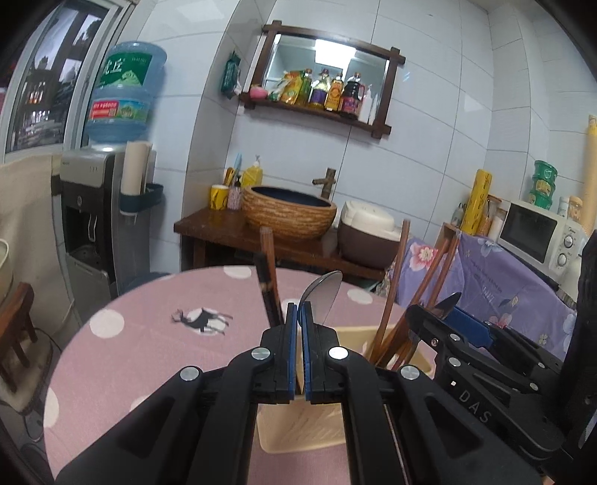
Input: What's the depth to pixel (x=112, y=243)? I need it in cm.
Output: 59.5 centimetres
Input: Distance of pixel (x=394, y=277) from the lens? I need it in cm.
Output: 21.3 centimetres
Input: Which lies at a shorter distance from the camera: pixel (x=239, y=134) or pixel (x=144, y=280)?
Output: pixel (x=144, y=280)
